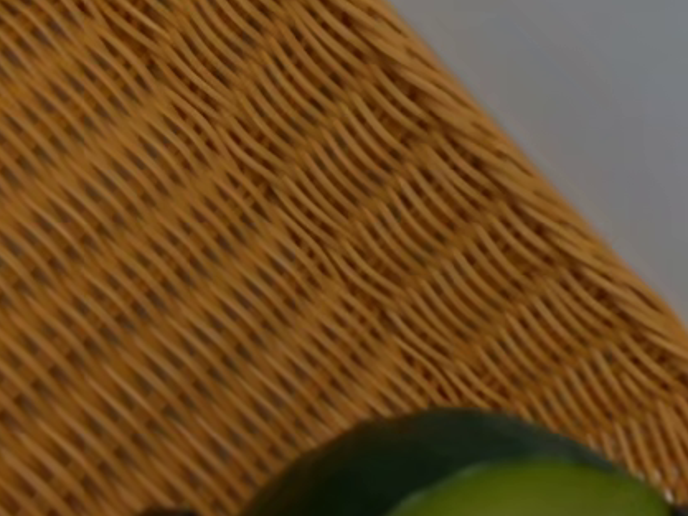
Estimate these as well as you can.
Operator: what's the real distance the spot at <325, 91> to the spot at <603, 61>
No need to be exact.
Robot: Approximately 7 centimeters
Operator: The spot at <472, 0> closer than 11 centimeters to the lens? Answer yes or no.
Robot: No
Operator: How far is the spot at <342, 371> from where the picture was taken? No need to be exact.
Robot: Approximately 28 centimeters
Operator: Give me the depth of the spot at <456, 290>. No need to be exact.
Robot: Approximately 27 centimeters
